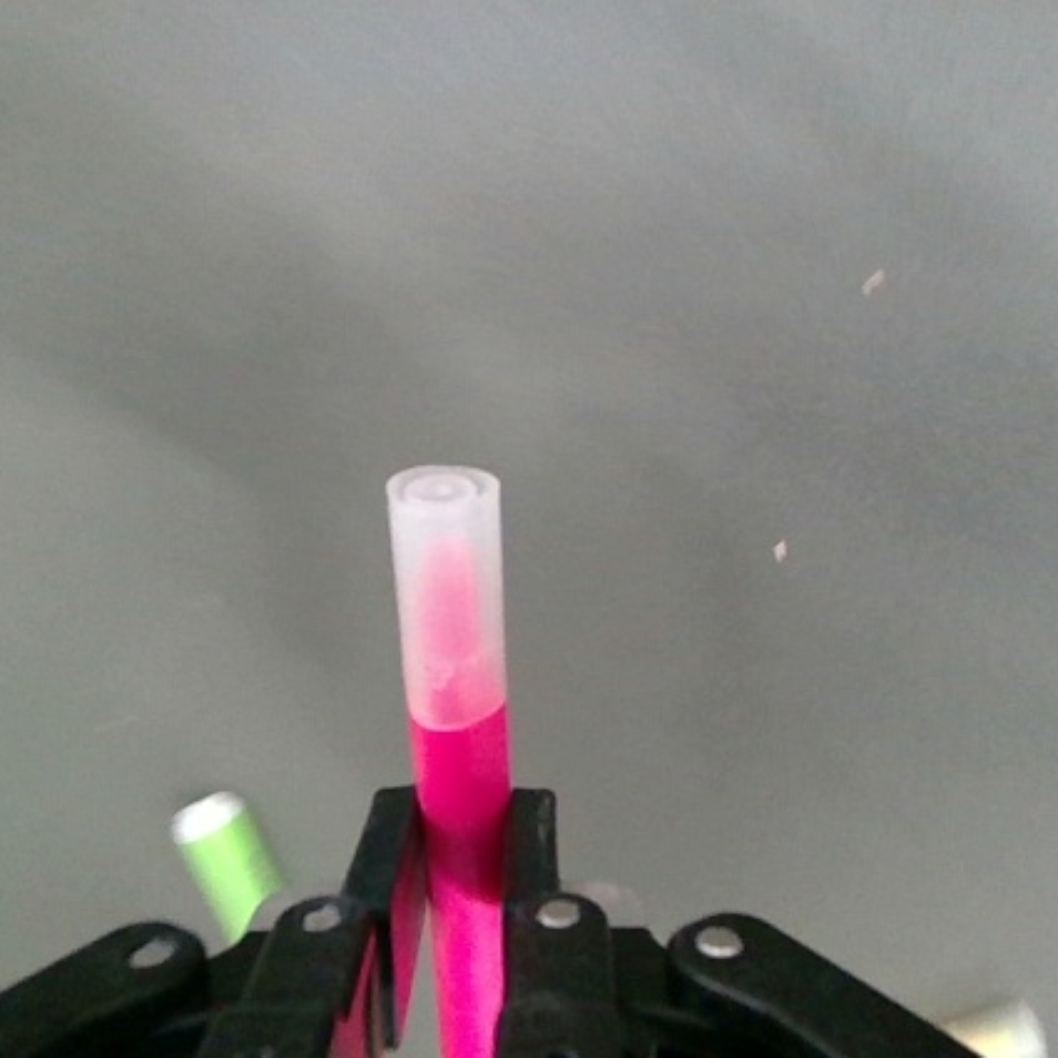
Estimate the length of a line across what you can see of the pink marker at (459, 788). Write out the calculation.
Actual size ≈ 1.4 cm
Edge pixels: (419, 790), (509, 786)
Size in the image = √((509 - 419)² + (790 - 786)²) = 90 px
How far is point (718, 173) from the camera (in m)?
0.209
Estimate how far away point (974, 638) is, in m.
0.256
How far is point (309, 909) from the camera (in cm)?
11.9
